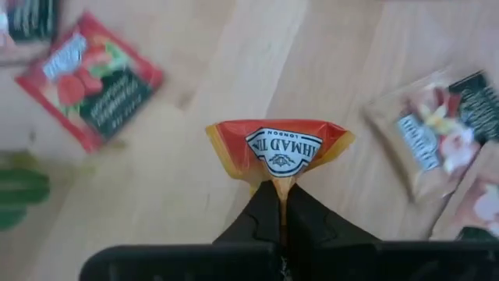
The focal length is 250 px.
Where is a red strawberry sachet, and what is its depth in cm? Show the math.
Pixel: (94, 81)
Edge pixels: (55, 116), (126, 44)
Span in pixels = √((126 − 55)² + (116 − 44)²) = 101 px
Real span ≈ 6.6 cm
Distance from the camera = focal length × real span ÷ span in pixels = 250 × 6.6 ÷ 101 = 16.3 cm
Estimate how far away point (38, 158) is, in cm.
15.7
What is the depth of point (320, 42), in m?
0.17
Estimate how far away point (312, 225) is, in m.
0.07
